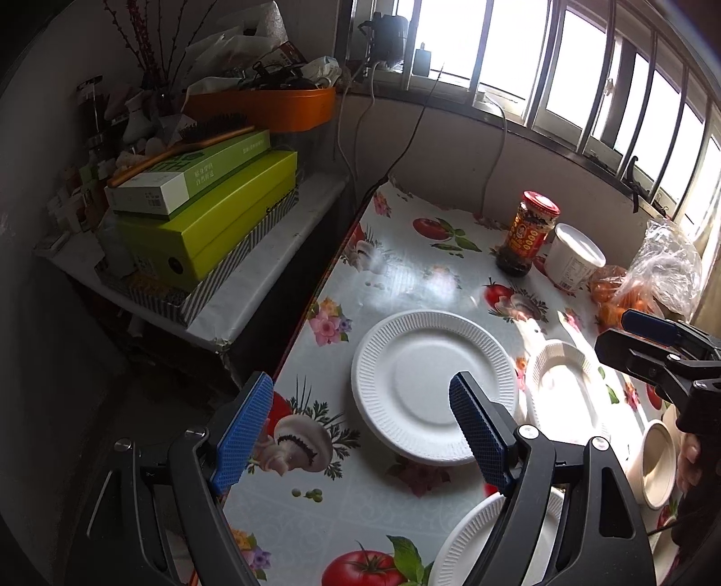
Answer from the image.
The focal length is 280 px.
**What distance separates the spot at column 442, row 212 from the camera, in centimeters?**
Estimated at 52.7 cm.

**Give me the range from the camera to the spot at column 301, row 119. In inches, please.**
About 15.1 in from the camera.

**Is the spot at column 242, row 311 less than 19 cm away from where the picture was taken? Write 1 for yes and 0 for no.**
0

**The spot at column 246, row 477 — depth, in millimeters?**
About 182 mm.

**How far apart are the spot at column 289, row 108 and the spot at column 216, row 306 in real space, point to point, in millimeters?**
329 mm or so.

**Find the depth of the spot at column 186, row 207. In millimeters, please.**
266 mm or so.

